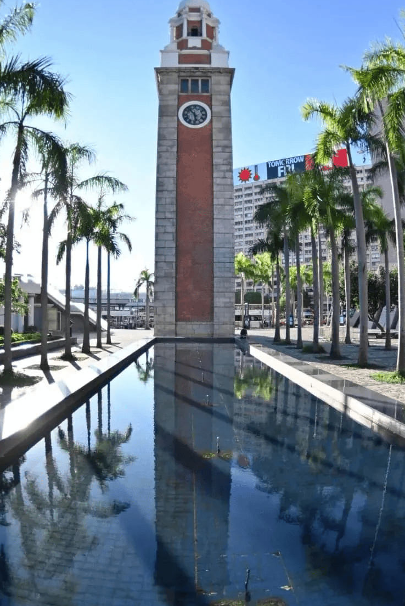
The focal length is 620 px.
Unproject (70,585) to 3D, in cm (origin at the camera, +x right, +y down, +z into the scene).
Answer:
(-95, 203, 448)

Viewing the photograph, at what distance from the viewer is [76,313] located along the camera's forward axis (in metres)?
40.8

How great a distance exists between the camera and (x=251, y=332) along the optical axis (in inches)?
1982

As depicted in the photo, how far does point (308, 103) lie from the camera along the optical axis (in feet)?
62.7

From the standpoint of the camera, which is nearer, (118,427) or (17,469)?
(17,469)

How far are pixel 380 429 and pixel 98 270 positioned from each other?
20700mm

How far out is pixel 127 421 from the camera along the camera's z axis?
10992mm

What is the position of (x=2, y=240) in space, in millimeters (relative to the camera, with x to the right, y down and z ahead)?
(-6745, -2103, 20841)

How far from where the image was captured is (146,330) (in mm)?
50762

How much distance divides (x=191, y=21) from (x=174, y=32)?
1351 millimetres

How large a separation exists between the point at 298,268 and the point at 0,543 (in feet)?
83.6

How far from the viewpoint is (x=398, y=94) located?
13558mm

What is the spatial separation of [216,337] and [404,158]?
19.2 m

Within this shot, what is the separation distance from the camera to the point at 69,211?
1977 cm

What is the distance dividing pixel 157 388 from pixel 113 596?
11246 mm

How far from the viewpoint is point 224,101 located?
38155 millimetres

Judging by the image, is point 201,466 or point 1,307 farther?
point 1,307

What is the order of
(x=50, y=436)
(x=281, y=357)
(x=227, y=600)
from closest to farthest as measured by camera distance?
(x=227, y=600), (x=50, y=436), (x=281, y=357)

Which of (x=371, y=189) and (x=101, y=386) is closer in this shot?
(x=101, y=386)

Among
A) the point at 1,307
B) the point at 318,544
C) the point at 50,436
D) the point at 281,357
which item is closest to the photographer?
the point at 318,544

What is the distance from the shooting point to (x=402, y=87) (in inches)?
534

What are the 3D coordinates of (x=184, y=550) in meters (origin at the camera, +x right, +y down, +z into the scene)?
(-0.15, 2.04, 5.17)

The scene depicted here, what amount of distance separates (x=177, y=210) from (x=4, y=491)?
31.8m
